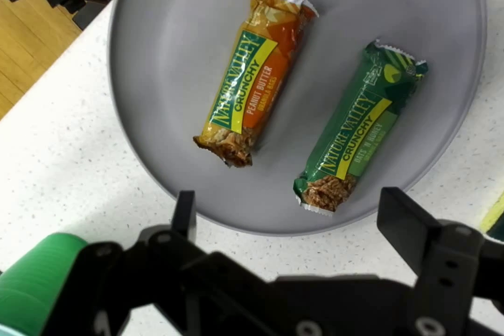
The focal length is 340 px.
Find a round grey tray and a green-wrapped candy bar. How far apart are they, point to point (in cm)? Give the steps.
Round grey tray: at (171, 34), depth: about 24.5 cm
Green-wrapped candy bar: at (389, 73), depth: about 23.3 cm
Gap across the image: about 15.4 cm
Depth gap = 24.5 - 23.3 = 1.2 cm
Total distance = sqrt(gap across the image^2 + depth gap^2) = sqrt(15.4^2 + 1.2^2) = 15.4 cm
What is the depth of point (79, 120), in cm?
27.5
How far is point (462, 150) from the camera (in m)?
0.282
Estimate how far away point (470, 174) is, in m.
0.290
